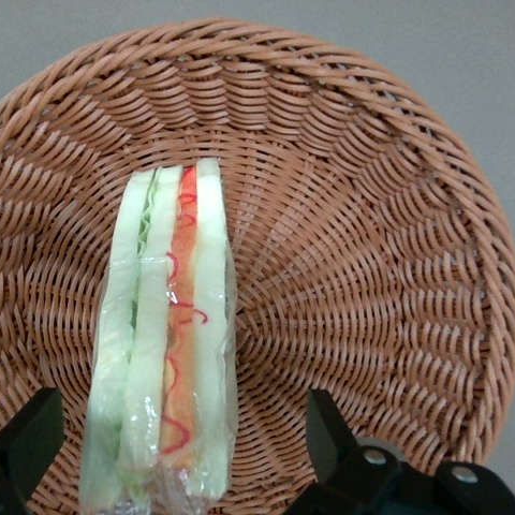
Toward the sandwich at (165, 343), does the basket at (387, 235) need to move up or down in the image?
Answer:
Down.
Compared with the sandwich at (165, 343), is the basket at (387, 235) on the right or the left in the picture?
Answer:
Right.
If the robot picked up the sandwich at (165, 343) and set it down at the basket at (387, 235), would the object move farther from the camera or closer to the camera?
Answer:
Farther.
